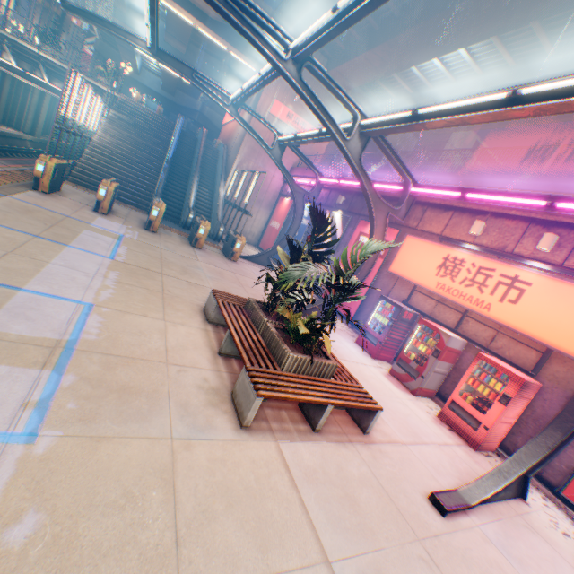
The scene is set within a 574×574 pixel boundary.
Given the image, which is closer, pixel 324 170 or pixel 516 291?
pixel 516 291

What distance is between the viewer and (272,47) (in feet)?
24.0

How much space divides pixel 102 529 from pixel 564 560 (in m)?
6.71

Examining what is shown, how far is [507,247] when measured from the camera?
8352 mm

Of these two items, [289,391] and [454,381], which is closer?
[289,391]

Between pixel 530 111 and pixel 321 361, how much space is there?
18.8 feet

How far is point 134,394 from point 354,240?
472 inches

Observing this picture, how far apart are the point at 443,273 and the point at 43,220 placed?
12.3 m

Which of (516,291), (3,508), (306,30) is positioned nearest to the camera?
(3,508)

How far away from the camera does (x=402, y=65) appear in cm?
1662

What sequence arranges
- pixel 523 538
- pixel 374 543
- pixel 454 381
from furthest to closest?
pixel 454 381 → pixel 523 538 → pixel 374 543

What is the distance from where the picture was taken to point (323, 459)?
4230 millimetres

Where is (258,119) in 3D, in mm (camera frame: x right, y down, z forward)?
(-1404, -8314, 14266)

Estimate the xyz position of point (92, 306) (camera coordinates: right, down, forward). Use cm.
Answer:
(-358, 36, 529)

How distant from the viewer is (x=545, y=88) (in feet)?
15.3

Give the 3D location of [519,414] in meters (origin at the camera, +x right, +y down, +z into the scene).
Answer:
(5.74, 3.15, 7.08)

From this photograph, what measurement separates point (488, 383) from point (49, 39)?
30.8 metres

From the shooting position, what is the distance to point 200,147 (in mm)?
22203

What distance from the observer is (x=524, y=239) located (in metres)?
8.03

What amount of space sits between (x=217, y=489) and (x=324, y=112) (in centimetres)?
927

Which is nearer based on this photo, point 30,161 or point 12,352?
point 12,352

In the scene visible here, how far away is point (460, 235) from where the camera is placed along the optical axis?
9641mm

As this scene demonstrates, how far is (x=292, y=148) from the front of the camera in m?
15.4
